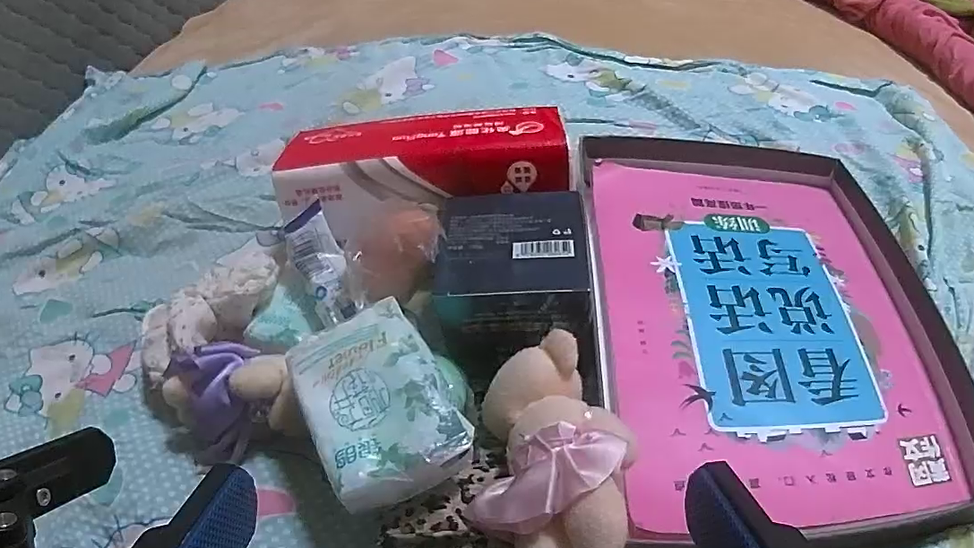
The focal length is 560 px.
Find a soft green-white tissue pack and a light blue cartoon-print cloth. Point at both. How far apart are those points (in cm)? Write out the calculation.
Soft green-white tissue pack: pixel (374, 393), depth ≈ 21.0 cm
Light blue cartoon-print cloth: pixel (20, 295), depth ≈ 36.2 cm
Offset in the image plane ≈ 36.1 cm
Depth offset = 36.2 - 21.0 = 15.2 cm
Total distance = sqrt(offset in the image plane^2 + depth offset^2) = sqrt(36.1^2 + 15.2^2) = 39.2 cm
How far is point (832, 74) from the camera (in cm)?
57.0
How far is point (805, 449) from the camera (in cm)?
23.9
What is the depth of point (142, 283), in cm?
35.9
